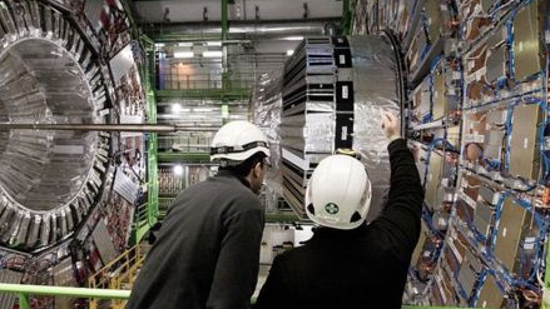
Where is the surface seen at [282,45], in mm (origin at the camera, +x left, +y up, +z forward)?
(-136, 2374, 9159)

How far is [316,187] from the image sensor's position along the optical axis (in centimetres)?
139

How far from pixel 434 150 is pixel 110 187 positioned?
4.57 metres

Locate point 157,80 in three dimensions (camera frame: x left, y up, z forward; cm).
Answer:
(254, 159, 868)

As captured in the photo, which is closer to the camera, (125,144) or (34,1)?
(34,1)

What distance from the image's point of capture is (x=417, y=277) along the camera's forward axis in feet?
7.86

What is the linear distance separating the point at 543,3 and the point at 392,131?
1.10 metres

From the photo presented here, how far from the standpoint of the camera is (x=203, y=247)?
1.43 meters

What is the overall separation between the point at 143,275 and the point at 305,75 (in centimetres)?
157

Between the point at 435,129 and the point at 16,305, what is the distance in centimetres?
387

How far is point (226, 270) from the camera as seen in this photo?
4.47 ft

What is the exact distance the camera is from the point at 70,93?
516 cm

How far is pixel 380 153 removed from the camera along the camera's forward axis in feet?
8.03

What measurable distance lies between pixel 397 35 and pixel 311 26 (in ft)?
19.1

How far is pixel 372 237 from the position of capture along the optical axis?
4.36ft

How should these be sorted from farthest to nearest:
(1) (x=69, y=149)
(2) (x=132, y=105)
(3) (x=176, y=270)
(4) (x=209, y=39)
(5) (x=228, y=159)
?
(4) (x=209, y=39), (2) (x=132, y=105), (1) (x=69, y=149), (5) (x=228, y=159), (3) (x=176, y=270)

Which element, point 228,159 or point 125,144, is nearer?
point 228,159

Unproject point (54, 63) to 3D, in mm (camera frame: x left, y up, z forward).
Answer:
(2662, 1108, 4751)

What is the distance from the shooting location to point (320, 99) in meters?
2.51

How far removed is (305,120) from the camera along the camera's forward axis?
249 centimetres

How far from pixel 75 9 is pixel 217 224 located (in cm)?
452

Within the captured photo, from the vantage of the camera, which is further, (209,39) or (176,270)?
(209,39)

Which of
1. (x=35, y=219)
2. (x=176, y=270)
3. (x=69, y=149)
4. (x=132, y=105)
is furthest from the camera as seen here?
(x=132, y=105)
